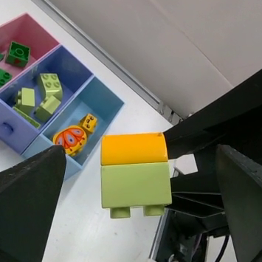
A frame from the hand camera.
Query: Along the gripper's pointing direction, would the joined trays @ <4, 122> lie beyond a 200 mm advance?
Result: no
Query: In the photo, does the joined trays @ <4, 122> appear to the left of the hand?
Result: yes
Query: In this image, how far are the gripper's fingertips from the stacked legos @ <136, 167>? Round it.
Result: 2 cm
